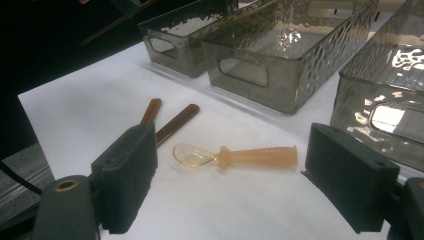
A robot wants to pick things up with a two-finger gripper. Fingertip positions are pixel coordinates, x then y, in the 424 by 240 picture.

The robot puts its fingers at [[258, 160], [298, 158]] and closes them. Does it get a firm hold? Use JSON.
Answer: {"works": false, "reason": "finger_hits_object"}

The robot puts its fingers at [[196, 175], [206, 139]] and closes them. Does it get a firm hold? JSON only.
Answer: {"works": false, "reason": "misses"}

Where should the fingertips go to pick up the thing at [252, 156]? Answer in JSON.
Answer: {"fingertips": [[255, 175], [256, 144]]}

